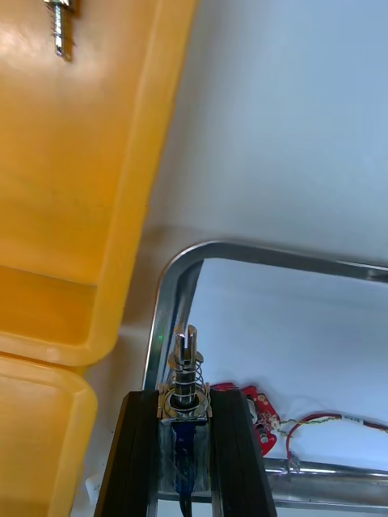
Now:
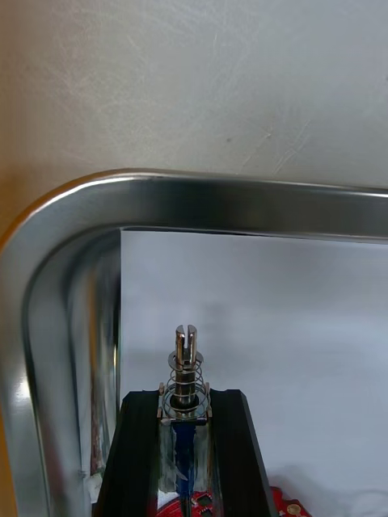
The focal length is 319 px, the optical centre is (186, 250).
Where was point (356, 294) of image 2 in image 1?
[298, 291]
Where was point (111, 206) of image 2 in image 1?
[211, 250]
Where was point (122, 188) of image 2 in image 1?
[215, 245]
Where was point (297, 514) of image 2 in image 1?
[261, 401]
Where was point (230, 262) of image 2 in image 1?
[244, 271]
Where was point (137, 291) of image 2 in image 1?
[202, 280]
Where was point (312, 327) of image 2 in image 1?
[277, 305]
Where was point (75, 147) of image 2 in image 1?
[188, 220]
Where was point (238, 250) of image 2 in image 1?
[248, 267]
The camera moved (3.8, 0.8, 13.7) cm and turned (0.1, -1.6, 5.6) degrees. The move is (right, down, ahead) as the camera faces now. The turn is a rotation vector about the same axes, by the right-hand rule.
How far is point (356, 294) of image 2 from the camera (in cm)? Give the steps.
Match in image 1: (298, 291)
Lens distortion: small
Without the rotation = (298, 291) rotated by (-0.1, 1.6, -5.6) degrees = (312, 280)
Disparity in x = 312 - 356 = -44 px
Pixels from centre = 312 - 186 = 126 px
Depth = (focal length * move right - pixels from centre * move ahead) / disparity = (319 * 3.8 - 126 * 13.7) / (-44) = (1212.2 - 1726.2) / (-44) = -514 / (-44) = 11.7 cm
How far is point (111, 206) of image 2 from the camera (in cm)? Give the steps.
Match in image 1: (211, 250)
Lens distortion: small
Without the rotation = (211, 250) rotated by (-0.1, 1.6, -5.6) degrees = (220, 248)
Disparity in x = 220 - 111 = 109 px
Pixels from centre = 220 - 186 = 34 px
Depth = (focal length * move right - pixels from centre * move ahead) / disparity = (319 * 3.8 - 34 * 13.7) / 109 = (1212.2 - 465.8) / 109 = 746.4 / 109 = 6.8 cm
